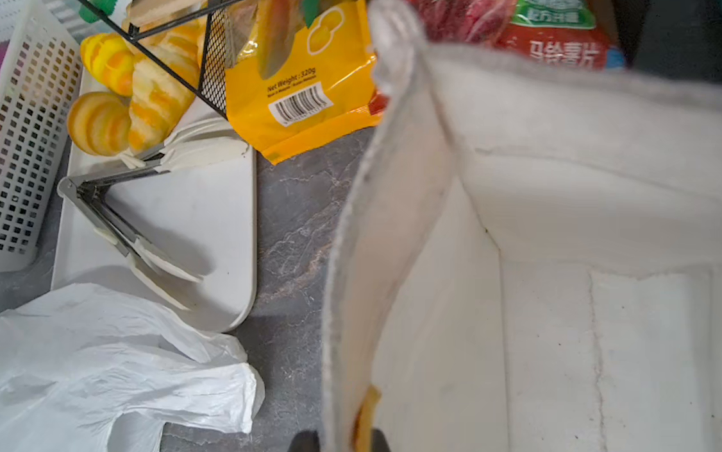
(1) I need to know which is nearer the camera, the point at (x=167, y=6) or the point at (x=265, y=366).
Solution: point at (x=167, y=6)
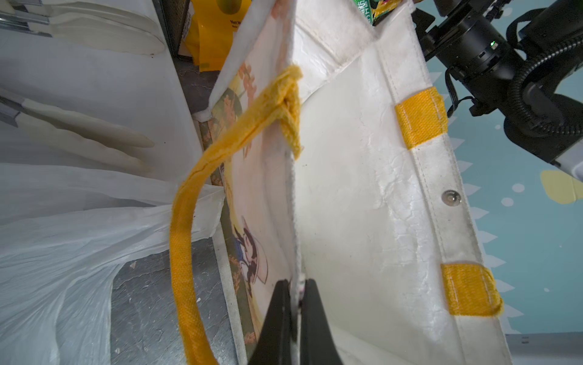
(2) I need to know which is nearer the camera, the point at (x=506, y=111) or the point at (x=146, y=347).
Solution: point at (x=146, y=347)
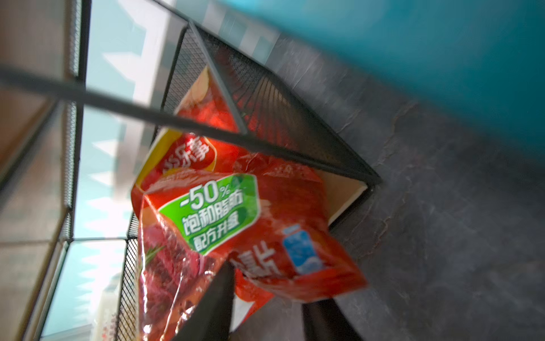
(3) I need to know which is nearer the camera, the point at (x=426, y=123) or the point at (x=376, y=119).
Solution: point at (x=426, y=123)
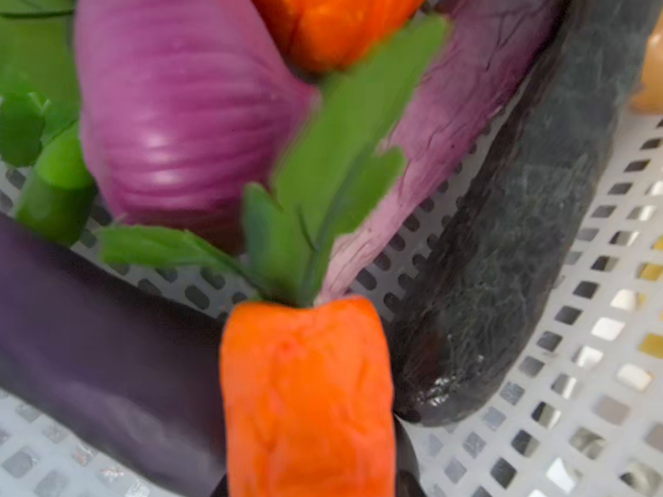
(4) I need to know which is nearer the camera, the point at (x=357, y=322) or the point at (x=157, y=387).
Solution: point at (x=357, y=322)
